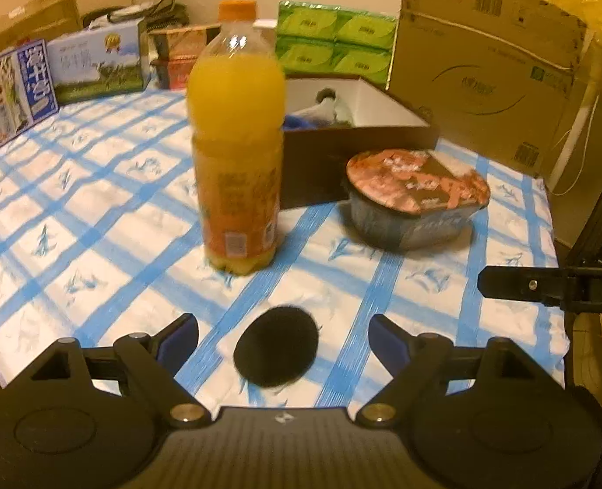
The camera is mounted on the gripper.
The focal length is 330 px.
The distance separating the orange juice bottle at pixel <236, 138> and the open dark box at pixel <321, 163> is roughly 17.0 cm.
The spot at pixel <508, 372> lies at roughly 7.8 cm from the camera.
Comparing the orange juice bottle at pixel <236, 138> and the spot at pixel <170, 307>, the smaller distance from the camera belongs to the orange juice bottle at pixel <236, 138>.
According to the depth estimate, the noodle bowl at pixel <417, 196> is 34.9 cm from the camera.
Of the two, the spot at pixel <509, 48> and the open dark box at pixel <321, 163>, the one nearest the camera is the open dark box at pixel <321, 163>.
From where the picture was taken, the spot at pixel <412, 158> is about 41.4 cm away.
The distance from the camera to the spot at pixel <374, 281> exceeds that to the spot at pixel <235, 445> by 31.8 cm.
